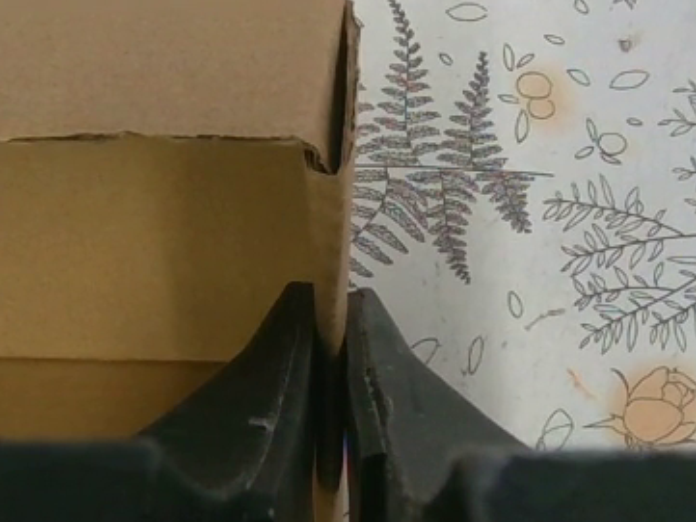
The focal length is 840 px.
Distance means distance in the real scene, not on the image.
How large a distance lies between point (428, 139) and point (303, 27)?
0.091m

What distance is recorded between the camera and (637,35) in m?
0.215

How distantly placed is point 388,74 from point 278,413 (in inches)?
5.47

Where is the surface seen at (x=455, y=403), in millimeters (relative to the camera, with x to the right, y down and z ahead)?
(12, 16, 94)

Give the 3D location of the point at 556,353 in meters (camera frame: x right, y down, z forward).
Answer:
(0.048, 0.021, 0.194)

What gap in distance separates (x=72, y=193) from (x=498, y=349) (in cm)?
10.0

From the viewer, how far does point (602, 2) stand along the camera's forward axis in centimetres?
21.8

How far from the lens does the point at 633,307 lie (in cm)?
19.6

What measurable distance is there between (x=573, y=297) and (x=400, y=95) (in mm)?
66

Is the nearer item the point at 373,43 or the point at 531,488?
the point at 531,488

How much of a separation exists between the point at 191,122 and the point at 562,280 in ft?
0.401

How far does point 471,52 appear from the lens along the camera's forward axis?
0.702ft

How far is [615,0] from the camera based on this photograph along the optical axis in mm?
218

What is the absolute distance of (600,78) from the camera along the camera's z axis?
21.2 cm

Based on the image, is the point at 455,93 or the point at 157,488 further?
the point at 455,93

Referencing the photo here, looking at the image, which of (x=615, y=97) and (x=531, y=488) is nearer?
(x=531, y=488)

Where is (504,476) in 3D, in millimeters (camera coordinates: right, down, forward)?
(6, 9, 34)

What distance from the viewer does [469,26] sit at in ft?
0.709

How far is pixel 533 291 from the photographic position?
0.197 meters

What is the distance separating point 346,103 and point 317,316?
0.110 feet

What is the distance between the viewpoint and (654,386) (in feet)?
0.629
